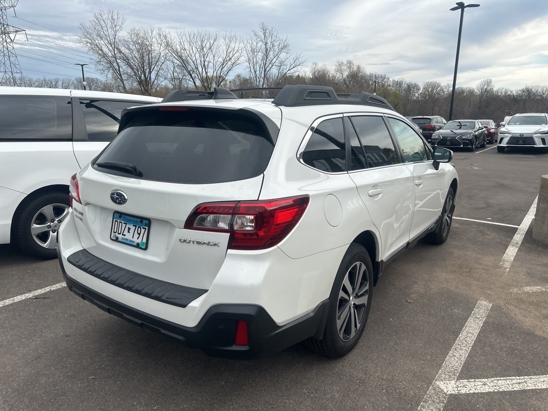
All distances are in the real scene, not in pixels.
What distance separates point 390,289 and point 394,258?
594mm

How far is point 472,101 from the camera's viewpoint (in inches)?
2724

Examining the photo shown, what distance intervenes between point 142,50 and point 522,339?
4056 centimetres

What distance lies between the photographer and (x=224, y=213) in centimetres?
201

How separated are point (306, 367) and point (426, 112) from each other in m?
66.2

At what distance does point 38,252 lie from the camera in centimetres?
443

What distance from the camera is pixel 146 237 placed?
2.26 m

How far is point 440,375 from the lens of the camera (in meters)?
2.62

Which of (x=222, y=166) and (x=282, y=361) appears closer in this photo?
(x=222, y=166)

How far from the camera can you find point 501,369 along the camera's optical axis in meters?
2.68

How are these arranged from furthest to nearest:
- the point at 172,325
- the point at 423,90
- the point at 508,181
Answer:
the point at 423,90 → the point at 508,181 → the point at 172,325

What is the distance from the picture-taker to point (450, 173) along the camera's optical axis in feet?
16.6

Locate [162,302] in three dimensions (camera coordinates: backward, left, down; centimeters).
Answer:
(-211, 59, 51)

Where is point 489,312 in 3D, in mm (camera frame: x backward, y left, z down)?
(-3469, -1879, 934)

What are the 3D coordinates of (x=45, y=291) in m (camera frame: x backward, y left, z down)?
(-3.82, 2.19, 0.82)

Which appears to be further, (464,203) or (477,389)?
(464,203)

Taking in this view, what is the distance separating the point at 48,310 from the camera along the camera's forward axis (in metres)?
3.46

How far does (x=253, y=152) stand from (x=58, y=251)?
1666mm

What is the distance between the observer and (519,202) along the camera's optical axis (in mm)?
7977

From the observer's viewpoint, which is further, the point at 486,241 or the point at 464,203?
the point at 464,203

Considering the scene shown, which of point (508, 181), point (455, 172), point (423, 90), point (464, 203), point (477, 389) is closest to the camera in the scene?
point (477, 389)

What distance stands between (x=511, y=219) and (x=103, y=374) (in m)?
6.52

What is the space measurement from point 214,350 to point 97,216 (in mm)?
1196
